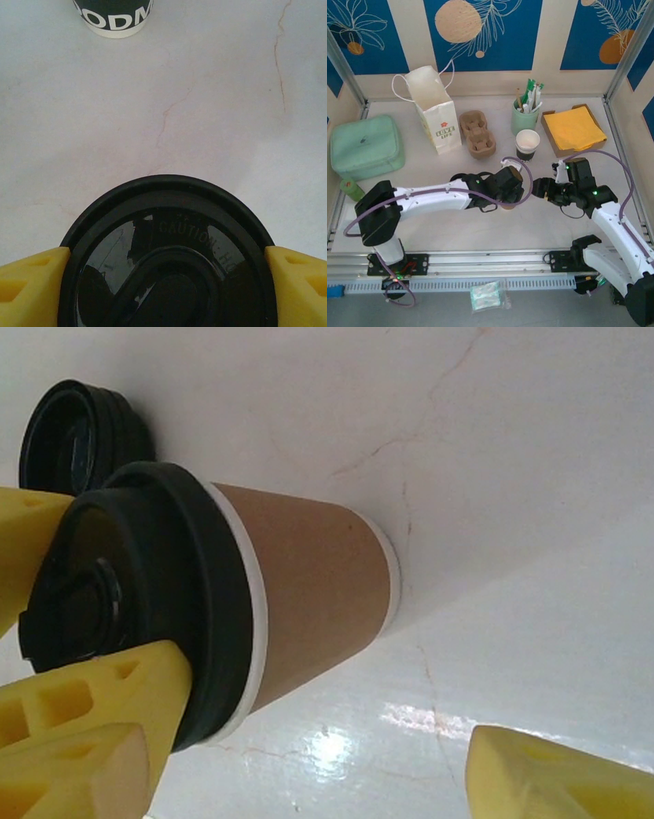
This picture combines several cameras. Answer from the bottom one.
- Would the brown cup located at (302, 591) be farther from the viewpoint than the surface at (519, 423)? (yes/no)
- No
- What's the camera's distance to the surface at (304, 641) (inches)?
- 6.3 inches
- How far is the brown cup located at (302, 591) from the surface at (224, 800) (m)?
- 0.201 metres
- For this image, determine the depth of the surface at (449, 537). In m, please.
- 0.203 metres
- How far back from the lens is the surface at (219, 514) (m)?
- 0.143 metres
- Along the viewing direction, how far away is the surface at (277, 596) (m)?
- 0.146 metres
